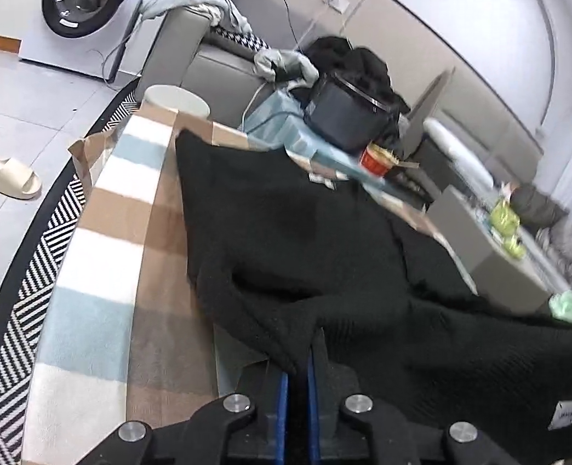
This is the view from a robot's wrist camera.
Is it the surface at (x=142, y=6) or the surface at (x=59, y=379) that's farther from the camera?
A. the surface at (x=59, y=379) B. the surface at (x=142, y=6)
B

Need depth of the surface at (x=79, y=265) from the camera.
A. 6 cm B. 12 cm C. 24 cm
C

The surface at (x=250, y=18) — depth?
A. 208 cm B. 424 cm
A

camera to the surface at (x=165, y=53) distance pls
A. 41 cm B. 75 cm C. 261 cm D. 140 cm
D

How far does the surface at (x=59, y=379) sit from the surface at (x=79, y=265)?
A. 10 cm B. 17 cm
A

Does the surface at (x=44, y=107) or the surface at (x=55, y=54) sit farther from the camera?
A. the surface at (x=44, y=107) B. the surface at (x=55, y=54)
B

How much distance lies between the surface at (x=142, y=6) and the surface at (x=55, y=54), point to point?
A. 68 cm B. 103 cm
A

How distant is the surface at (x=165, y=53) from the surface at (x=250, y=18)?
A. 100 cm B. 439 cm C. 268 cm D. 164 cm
A

